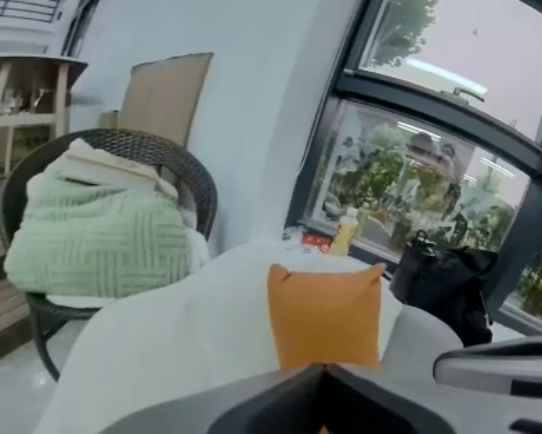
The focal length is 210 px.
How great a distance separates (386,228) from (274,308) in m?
0.738

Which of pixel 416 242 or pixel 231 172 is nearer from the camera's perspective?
pixel 416 242

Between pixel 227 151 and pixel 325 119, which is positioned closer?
pixel 227 151

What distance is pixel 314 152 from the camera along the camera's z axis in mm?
851

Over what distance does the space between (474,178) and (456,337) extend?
658mm

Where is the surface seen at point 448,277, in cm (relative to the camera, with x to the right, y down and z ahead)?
(46.6, 14.3, 40.7)

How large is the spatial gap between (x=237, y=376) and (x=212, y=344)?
71mm

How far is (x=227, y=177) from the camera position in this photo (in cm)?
70.6

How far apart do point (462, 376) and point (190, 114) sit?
93.0 cm

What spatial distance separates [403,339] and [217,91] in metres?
0.907

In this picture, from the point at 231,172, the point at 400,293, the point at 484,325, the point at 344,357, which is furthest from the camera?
the point at 231,172

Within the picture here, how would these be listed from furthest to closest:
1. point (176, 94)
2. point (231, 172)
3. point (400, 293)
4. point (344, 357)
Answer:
point (176, 94) → point (231, 172) → point (400, 293) → point (344, 357)

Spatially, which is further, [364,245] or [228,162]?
[364,245]

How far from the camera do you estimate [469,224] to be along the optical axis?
62.1 cm

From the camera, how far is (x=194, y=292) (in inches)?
13.00

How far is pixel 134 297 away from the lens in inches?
11.59

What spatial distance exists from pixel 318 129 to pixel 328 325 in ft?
2.453

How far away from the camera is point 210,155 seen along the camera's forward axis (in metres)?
0.737

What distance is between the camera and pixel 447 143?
0.639m

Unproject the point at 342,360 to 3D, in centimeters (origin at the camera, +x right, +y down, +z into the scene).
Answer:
(9.0, 19.4, 22.8)

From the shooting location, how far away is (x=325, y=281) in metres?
0.273

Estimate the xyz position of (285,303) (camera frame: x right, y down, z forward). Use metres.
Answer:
(0.017, 0.118, 0.272)

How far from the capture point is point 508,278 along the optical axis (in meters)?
0.440
